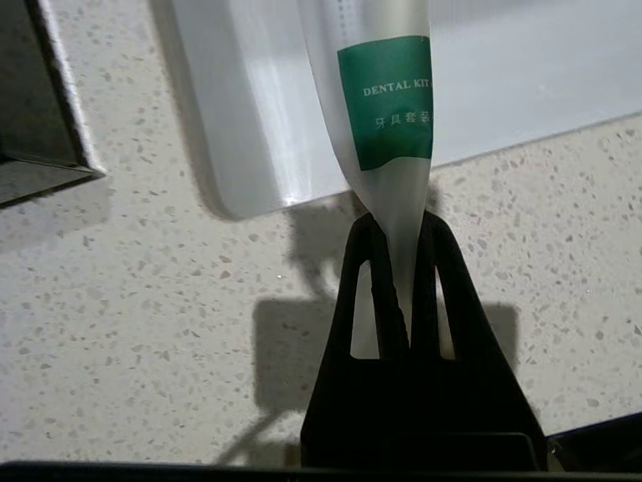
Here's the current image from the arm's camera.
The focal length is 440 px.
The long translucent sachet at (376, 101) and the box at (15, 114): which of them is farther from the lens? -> The box
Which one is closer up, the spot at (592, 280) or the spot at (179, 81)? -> The spot at (592, 280)
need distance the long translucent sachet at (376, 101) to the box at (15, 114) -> 5.7 inches
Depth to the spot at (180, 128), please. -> 8.1 inches
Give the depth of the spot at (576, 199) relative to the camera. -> 7.1 inches
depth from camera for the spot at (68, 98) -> 8.3 inches
